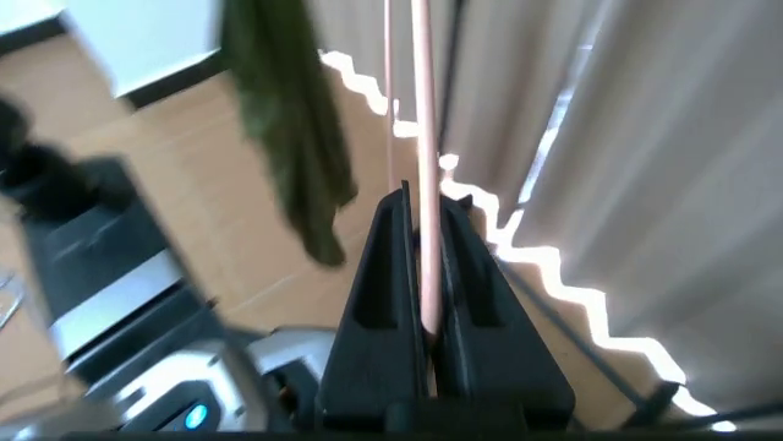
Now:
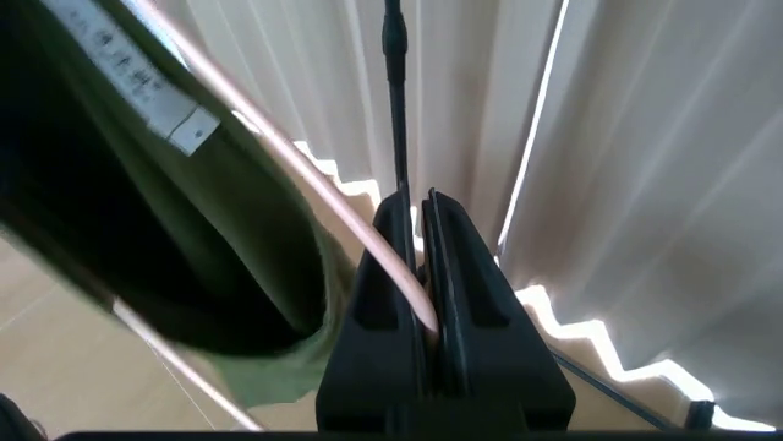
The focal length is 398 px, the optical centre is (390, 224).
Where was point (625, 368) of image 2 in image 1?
[610, 334]
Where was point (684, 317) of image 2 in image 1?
[669, 286]
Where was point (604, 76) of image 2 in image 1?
[641, 36]
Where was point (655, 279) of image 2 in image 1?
[652, 248]
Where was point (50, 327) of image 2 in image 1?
hidden
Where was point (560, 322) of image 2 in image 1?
[564, 283]
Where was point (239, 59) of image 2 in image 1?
out of view
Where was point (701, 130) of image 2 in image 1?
[713, 96]
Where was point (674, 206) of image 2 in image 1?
[680, 172]
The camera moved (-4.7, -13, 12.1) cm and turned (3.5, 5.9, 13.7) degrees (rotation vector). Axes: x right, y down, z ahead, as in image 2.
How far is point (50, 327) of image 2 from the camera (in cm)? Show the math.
Match in image 1: hidden, so can't triangulate
Estimated depth ≈ 134.8 cm
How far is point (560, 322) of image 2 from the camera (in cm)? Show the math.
Match in image 1: (564, 283)
Lens distortion: small
Corrected for the turn = (564, 283) rotated by (-3.5, -5.9, -13.7) degrees = (530, 268)
Parallax in y = 268 - 322 = -54 px
Pixels from centre = 268 - 224 = 44 px
Depth = (focal length × move down - pixels from centre × move ahead) / parallax = (398 × (-13) - 44 × 12.1) / (-54) = (-5174 - 532.4) / (-54) = -5706.4 / (-54) = 105.7 cm
